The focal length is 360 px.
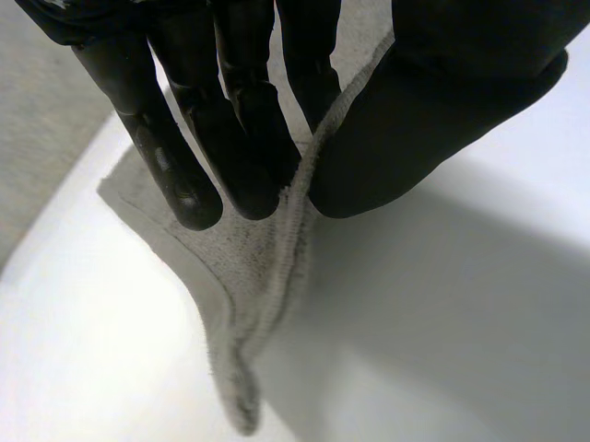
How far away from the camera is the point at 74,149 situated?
601 mm

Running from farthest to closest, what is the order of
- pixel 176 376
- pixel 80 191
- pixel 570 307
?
1. pixel 80 191
2. pixel 176 376
3. pixel 570 307

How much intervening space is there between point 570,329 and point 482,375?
54mm

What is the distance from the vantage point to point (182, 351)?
1.003 ft

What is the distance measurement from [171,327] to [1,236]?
459mm

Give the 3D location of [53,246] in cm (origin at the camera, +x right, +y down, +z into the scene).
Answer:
(-33.6, 3.1, 49.7)

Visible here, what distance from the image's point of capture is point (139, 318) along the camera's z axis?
1.112 ft

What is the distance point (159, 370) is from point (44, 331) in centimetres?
18.8

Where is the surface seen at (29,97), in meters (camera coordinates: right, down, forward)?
(-0.405, -0.193, 0.544)

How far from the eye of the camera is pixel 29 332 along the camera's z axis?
0.414m

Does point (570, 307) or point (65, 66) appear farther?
point (65, 66)

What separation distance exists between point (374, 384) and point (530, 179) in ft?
0.554

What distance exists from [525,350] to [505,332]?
0.013 metres

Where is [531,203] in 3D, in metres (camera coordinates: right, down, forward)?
(0.152, -0.013, 0.232)

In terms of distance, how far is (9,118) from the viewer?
53.9 centimetres

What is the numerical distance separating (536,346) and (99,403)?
0.348 m

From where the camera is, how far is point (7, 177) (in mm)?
562

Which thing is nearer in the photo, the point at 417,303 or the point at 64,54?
the point at 417,303

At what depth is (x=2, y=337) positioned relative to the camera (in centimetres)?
44.2

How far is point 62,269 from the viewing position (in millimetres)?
448

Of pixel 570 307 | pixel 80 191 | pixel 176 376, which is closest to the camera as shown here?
pixel 570 307

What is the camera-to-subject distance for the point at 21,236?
0.596m

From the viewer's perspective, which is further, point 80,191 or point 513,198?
point 80,191
